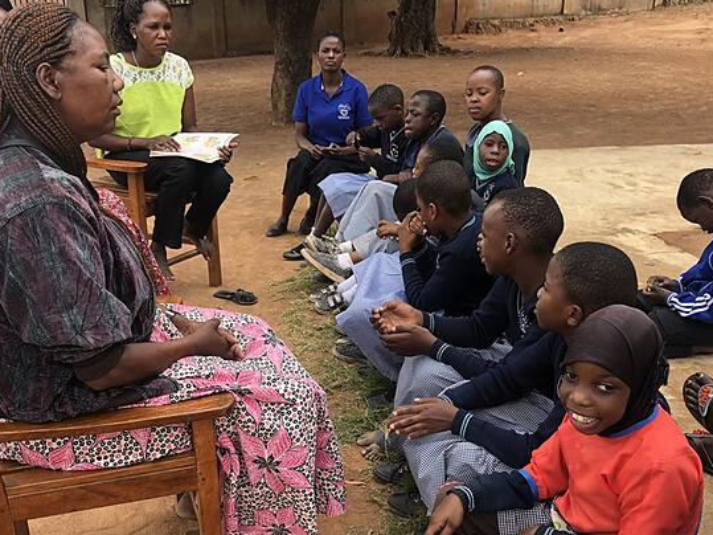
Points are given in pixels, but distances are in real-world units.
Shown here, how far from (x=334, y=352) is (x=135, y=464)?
1851mm

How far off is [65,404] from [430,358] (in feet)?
4.41

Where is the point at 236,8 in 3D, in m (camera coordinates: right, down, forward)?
(-2.82, -6.04, 16.90)

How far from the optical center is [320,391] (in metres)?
2.16

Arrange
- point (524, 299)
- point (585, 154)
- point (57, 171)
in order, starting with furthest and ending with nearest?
point (585, 154), point (524, 299), point (57, 171)

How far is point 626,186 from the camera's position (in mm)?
5954

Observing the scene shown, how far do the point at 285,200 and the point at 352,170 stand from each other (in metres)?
0.58

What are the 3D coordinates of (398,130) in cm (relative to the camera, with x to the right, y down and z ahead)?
(28, -91, 484)

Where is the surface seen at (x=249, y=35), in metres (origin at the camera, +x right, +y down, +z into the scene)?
(-2.55, -5.52, 17.19)

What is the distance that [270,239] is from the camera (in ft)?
17.7

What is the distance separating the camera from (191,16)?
16.4 metres

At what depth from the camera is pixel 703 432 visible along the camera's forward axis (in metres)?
2.77

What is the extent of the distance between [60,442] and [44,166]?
711mm

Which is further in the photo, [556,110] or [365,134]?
[556,110]

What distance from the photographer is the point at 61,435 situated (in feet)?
5.70

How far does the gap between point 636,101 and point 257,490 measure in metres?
9.97

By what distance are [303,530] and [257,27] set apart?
54.5 ft

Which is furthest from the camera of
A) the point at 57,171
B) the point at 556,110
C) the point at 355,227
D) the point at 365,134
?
the point at 556,110

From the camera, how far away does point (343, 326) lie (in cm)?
319

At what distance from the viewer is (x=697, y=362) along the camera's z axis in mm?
3295

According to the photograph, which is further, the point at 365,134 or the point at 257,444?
the point at 365,134

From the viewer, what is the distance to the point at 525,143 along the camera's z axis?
3.93 m

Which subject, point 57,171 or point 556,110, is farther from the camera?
point 556,110
